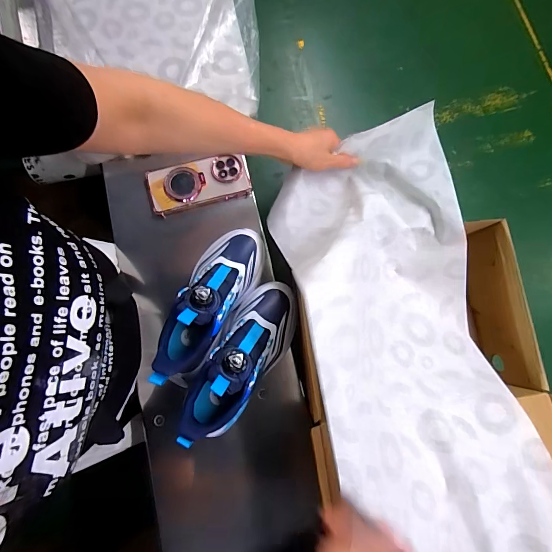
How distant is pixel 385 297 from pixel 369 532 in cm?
26.9

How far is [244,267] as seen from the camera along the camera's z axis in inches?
19.01

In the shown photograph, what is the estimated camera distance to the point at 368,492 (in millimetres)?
324

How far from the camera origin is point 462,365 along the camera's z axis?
0.460 metres

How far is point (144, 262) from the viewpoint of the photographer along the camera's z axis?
61.6cm

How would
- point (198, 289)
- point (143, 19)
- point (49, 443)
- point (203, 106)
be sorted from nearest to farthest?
point (49, 443), point (203, 106), point (198, 289), point (143, 19)

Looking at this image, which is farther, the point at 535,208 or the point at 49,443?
the point at 535,208

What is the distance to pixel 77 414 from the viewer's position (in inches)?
10.16

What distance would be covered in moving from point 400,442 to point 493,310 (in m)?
0.268

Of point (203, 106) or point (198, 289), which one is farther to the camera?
point (198, 289)

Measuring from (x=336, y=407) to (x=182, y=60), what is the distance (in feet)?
1.875

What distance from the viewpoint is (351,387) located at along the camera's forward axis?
1.126 feet

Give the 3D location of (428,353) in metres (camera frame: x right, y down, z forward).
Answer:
(0.203, 0.104, 0.460)

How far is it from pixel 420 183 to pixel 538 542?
430mm

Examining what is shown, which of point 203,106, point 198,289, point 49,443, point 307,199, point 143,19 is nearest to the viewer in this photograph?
point 49,443

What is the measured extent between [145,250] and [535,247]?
2.276ft

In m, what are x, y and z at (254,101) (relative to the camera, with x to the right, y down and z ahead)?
(-0.034, -0.277, 0.542)

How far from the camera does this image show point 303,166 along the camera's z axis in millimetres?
475

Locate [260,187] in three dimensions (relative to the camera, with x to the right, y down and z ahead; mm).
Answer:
(-27, -157, 608)

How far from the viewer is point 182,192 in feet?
1.813

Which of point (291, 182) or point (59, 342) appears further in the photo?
point (291, 182)

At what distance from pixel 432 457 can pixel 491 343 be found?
0.225m

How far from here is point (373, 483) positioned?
33.2 cm
